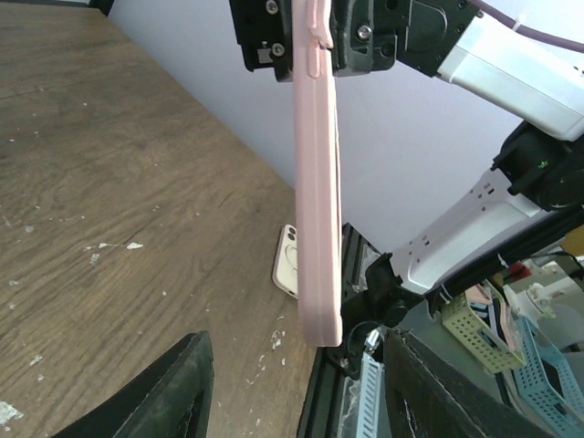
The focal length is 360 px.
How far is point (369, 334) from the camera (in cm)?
60.8
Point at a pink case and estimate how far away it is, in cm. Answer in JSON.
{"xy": [315, 96], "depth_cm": 10.7}
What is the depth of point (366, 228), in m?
0.873
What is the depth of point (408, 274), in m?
0.496
